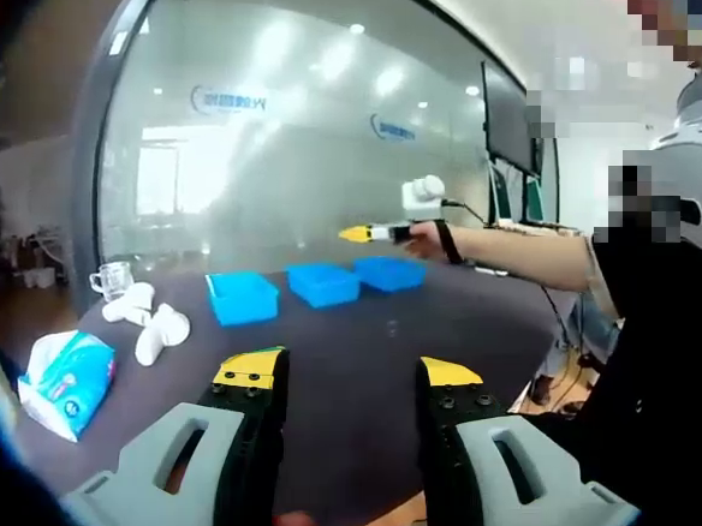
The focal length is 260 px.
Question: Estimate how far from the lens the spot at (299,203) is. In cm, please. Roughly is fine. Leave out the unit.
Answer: 79

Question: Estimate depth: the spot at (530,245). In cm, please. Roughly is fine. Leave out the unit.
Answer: 33

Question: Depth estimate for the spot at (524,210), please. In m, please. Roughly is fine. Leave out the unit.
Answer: 1.27

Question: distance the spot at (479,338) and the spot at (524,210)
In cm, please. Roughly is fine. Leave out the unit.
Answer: 130

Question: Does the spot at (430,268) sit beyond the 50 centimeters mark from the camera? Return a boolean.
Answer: true

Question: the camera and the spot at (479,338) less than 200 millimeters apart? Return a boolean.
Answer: false

